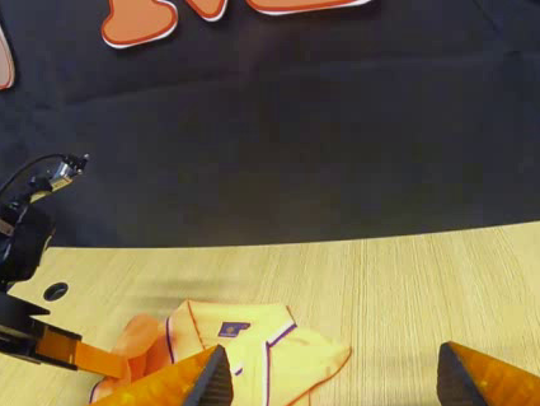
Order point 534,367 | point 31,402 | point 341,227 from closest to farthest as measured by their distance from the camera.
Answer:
point 534,367, point 31,402, point 341,227

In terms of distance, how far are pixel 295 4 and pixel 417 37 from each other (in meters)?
0.144

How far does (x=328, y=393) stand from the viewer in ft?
1.244

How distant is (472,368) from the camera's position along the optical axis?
116 mm

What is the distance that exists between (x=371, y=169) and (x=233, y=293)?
27.8 cm

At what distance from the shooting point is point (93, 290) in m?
0.643

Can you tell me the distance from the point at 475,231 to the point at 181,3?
547mm

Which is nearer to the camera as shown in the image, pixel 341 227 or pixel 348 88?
pixel 348 88

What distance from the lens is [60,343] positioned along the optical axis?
0.325 m

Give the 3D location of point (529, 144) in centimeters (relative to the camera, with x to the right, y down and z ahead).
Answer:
(33.6, -8.4, 44.8)

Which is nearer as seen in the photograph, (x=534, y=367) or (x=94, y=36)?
(x=534, y=367)

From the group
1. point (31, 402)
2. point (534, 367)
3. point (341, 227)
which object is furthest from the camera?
point (341, 227)

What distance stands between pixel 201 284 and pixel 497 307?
1.376ft

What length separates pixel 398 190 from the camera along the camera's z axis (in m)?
0.545

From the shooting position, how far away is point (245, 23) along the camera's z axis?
0.431 m

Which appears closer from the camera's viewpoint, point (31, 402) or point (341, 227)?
point (31, 402)

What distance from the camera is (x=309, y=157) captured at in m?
0.540

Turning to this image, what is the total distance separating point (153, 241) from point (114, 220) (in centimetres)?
8.3

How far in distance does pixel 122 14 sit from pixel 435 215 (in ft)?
1.766

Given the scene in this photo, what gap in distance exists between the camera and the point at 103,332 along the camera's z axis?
53.5 cm

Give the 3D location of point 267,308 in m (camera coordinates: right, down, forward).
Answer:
(-0.006, 0.158, 0.522)

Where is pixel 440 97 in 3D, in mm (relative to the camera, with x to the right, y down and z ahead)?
(201, -143, 440)

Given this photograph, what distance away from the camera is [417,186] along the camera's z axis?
20.99 inches
